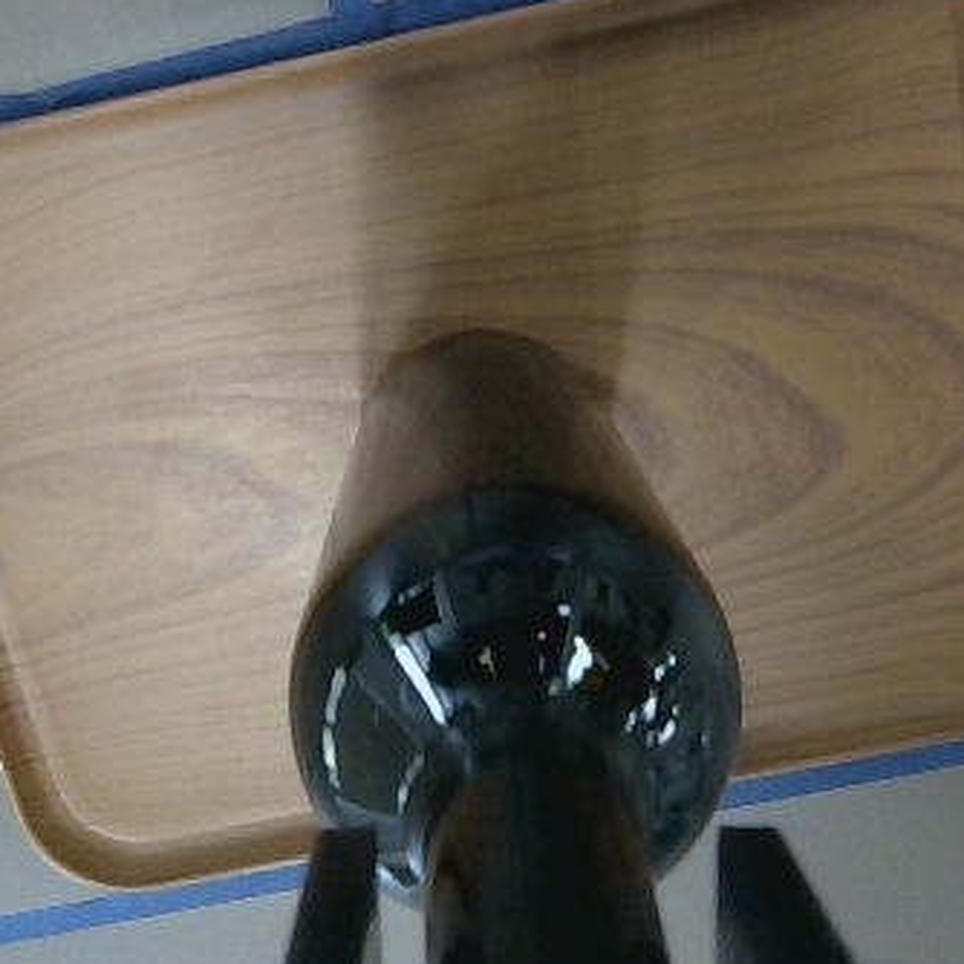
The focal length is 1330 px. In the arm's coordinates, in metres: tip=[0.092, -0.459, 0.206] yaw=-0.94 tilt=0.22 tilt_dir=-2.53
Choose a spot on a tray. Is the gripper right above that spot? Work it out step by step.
Tray: pixel (760, 183)
Spot straight below the gripper: (491, 396)
Offset right in the image ≈ 0.068 m
Offset up in the image ≈ 0.056 m
Image right, in the arm's axes = (cos(yaw), sin(yaw)) = (cos(-0.94), sin(-0.94)) = (0.590, -0.808)
Image up, in the arm's axes = (-sin(yaw), cos(yaw)) = (0.808, 0.590)
Move = offset right * image right + offset up * image up = 0.068 * (0.590, -0.808) + 0.056 * (0.808, 0.590) = (0.085, -0.022) m
Target = tip + move = (0.092, -0.459) + (0.085, -0.022) = (0.177, -0.481) m
Distance to move = sqrt(0.085^2 + (-0.022)^2) = 0.088 m
Lined up (within 0.02 m)? 0.088 >= 0.02, so no
